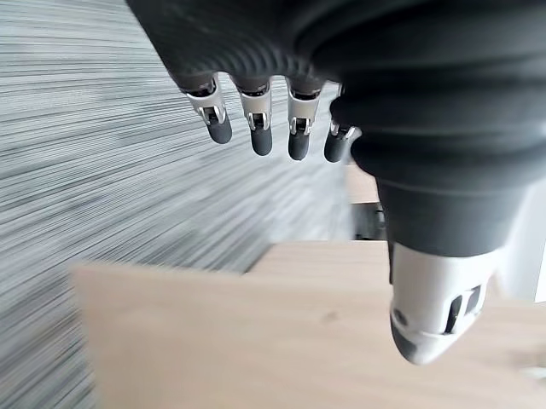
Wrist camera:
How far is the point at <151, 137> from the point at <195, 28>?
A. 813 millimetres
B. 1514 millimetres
A
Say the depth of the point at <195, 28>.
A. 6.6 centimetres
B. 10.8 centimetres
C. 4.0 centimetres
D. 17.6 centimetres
A
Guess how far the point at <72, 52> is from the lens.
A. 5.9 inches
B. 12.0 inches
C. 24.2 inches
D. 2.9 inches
C
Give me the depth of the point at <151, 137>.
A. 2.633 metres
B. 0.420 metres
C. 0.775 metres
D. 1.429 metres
C
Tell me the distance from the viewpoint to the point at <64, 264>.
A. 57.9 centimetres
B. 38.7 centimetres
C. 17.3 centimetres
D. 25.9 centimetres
A
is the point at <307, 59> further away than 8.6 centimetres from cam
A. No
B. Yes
A
